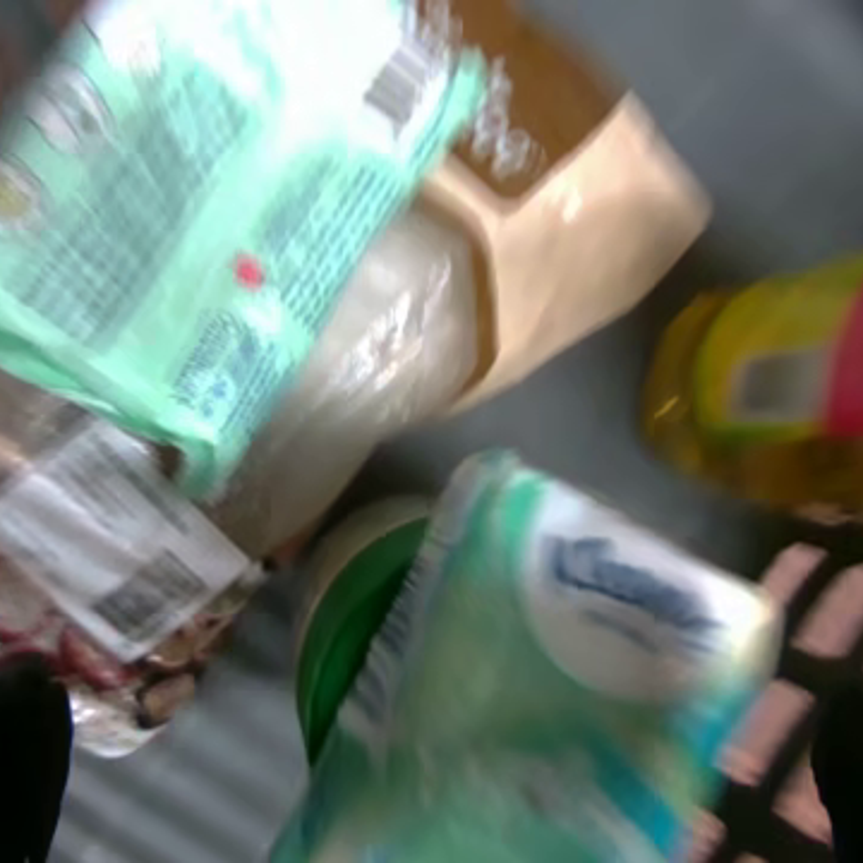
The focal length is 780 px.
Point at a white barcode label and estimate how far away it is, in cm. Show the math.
Pixel: (92, 523)
Edge pixels: (39, 461), (186, 623)
Size in pixels = sqrt((186 - 39)**2 + (623 - 461)**2) = 219 px
Physical size ~ 4.9 cm
Distance = focal length * physical size / size in pixels = 780 * 4.9 / 219 = 17.5 cm
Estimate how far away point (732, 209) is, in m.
0.239
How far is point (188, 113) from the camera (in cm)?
15.1
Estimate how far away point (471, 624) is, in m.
0.106
